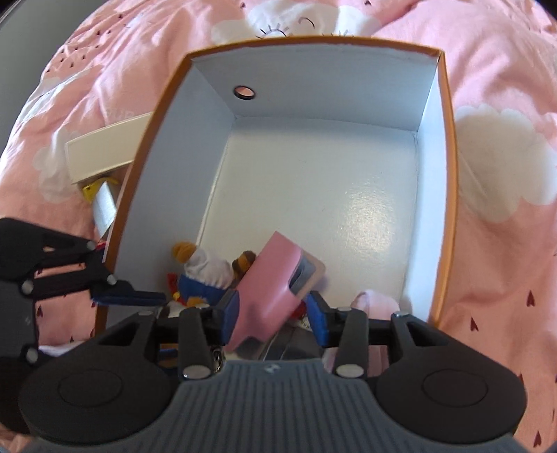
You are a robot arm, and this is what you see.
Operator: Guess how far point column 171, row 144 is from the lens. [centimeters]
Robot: 20.8 cm
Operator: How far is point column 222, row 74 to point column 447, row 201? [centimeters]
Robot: 22.1 cm
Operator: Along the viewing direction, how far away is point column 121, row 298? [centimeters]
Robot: 15.2 cm
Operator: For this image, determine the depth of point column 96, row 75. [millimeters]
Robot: 331 mm
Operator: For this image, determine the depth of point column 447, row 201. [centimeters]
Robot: 11.8 cm
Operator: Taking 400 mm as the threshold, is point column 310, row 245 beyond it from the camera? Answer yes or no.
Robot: no
